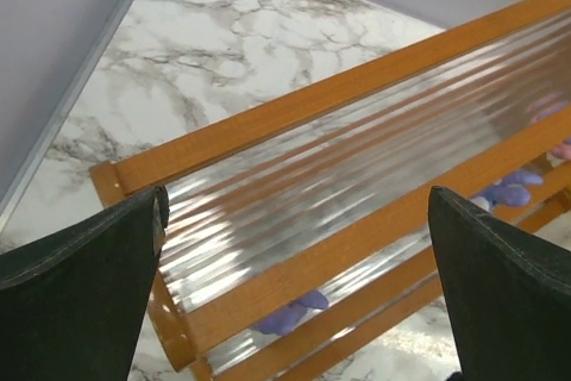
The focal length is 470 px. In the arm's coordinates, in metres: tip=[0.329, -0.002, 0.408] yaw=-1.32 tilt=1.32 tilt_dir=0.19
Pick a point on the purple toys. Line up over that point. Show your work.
Purple toys: at (512, 193)
Going straight down, the gripper lands at: (257, 260)
Offset right in the picture ≈ 0.177 m
Offset up in the picture ≈ 0.057 m
Picture right, in the arm's axes = (cos(yaw), sin(yaw)) = (cos(-1.32), sin(-1.32)) = (0.248, -0.969)
Picture up, in the arm's axes = (-sin(yaw), cos(yaw)) = (0.969, 0.248)
Move = offset right × picture right + offset up × picture up = 0.177 × (0.248, -0.969) + 0.057 × (0.969, 0.248) = (0.099, -0.157) m
New position = tip + move = (0.329, -0.002) + (0.099, -0.157) = (0.428, -0.159) m
Distance to move = √(0.099² + (-0.157)²) = 0.186 m
Already lined up (within 0.02 m)? 0.186 ≥ 0.02, so no
